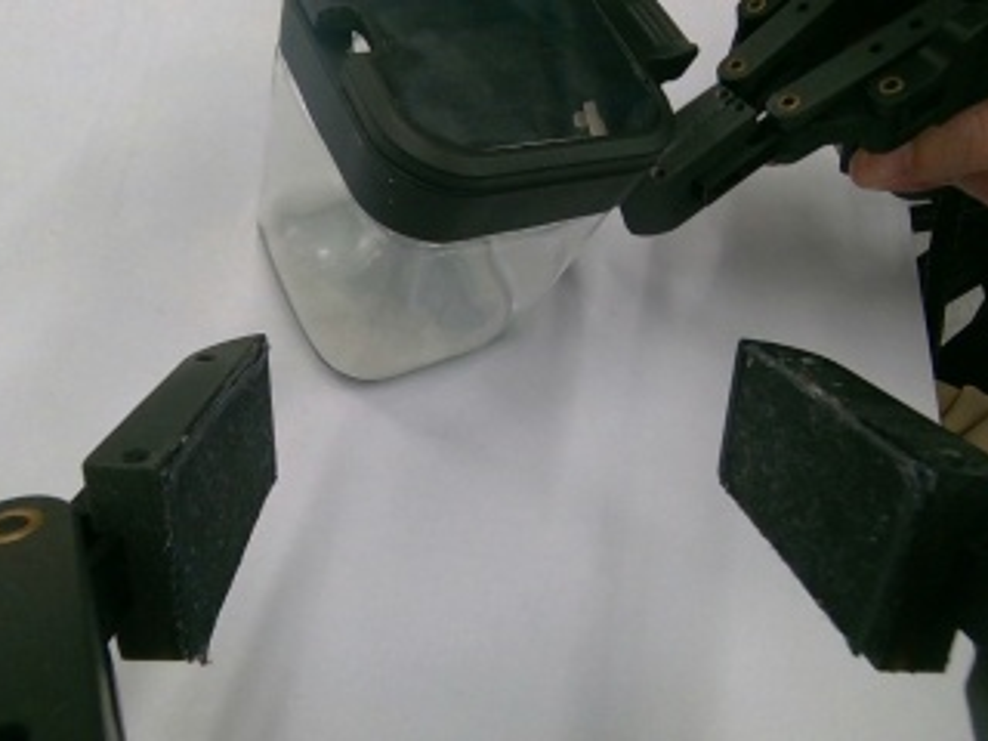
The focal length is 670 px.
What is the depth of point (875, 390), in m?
0.083
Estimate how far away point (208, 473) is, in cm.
7.8
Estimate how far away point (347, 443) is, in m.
0.182
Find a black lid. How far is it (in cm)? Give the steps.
Position in the image: (489, 106)
Opposite edges: (313, 120), (671, 120)
Span in pixels = 671 − 313 = 358 px
Real span ≈ 7.6 cm
Depth = focal length × real span / span in pixels = 670 × 7.6 / 358 = 14.2 cm
